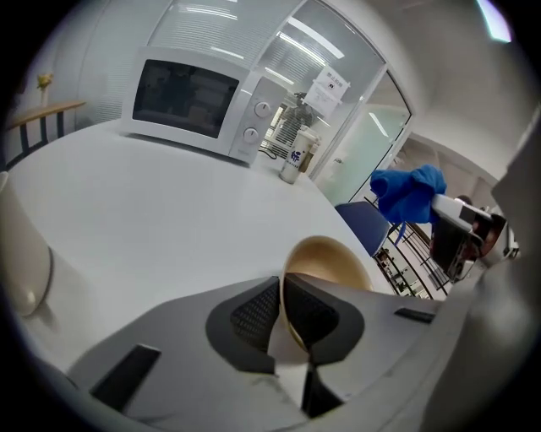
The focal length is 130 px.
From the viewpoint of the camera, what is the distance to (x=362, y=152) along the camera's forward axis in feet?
4.902

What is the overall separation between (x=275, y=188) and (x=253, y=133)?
16.6 centimetres

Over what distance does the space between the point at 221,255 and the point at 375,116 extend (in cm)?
210.2

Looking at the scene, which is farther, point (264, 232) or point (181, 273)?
point (264, 232)

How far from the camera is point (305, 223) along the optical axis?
29.6 cm

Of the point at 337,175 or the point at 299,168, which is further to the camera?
the point at 337,175

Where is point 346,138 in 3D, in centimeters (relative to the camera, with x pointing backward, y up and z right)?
(-134.1, 91.3, 83.0)

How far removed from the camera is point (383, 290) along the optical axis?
0.767 ft

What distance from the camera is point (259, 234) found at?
0.200m

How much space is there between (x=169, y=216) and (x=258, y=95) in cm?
33.2

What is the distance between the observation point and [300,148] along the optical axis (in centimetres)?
37.8

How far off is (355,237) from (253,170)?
396 mm

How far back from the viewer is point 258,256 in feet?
0.550

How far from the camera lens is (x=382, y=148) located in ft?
4.874

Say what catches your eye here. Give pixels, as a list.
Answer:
- round tan wooden bowl (330, 261)

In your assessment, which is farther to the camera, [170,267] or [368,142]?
[368,142]

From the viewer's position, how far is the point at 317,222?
32.8 cm

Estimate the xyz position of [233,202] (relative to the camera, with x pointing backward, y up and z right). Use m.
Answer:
(-0.228, 0.018, -0.084)
